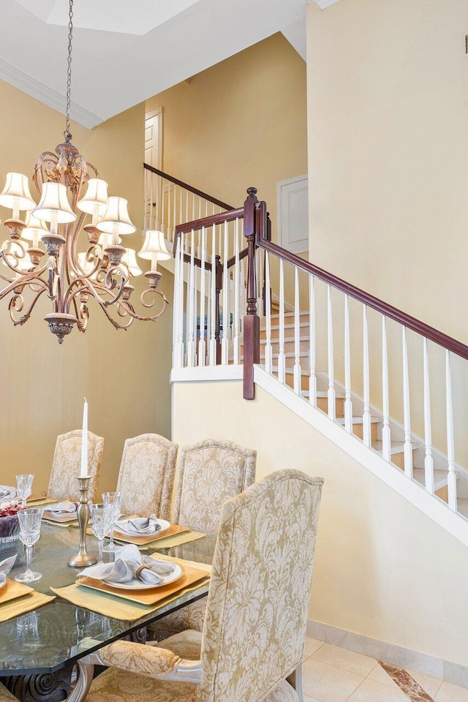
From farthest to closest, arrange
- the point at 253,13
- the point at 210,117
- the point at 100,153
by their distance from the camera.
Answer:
the point at 210,117 > the point at 100,153 > the point at 253,13

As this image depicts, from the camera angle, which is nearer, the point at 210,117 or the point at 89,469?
the point at 89,469

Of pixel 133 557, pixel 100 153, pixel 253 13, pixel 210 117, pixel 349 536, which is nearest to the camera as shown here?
pixel 133 557

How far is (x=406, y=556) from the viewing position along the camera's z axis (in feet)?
7.70

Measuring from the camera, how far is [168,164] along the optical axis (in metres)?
7.14

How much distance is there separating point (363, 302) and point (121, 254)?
1302 mm

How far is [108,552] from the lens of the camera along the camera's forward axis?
180 cm

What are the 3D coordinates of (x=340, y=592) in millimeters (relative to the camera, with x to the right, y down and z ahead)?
(568, 1290, 2547)

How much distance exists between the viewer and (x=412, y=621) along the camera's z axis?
2.31 metres

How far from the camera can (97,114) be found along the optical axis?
485cm

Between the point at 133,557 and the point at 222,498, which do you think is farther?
the point at 222,498

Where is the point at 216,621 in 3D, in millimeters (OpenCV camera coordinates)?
(-39, 610, 1077)

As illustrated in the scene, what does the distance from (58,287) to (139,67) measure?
9.46 feet

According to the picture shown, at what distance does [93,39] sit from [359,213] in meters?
2.60

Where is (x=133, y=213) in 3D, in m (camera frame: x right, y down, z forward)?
(-1.13, -1.55, 5.35)

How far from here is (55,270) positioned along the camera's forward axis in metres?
2.49

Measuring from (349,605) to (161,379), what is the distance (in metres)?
3.63

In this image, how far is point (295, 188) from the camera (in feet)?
19.7

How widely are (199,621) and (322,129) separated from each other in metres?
3.67

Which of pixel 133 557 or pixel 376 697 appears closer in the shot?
pixel 133 557

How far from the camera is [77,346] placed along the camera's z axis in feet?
15.3

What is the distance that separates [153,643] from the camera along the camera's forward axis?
1.58m

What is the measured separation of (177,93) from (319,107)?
3.98 meters
